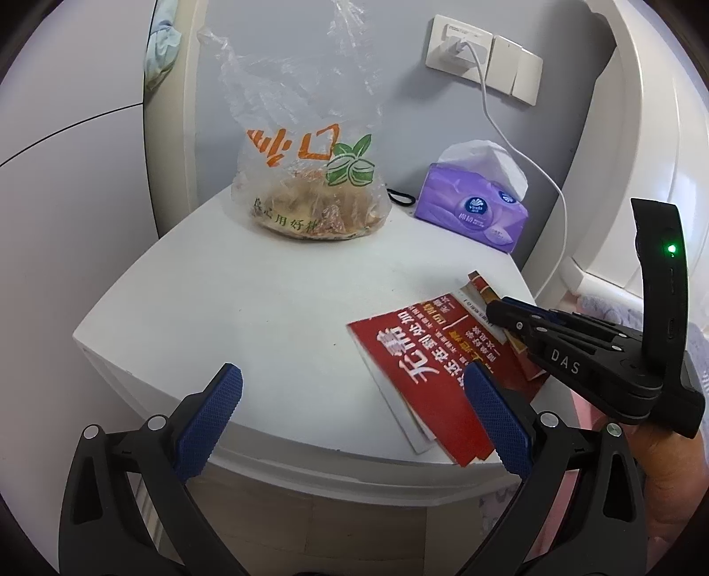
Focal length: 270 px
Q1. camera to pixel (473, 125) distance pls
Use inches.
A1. I'd say 12.0 in.

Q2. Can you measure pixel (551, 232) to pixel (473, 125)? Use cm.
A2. Around 19.8 cm.

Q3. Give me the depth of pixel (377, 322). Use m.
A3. Approximately 0.182 m.

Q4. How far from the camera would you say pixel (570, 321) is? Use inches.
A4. 6.2 in or so.

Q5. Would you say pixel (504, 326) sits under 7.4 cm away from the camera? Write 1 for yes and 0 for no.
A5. 0

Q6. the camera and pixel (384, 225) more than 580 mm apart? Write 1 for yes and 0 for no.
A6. 0

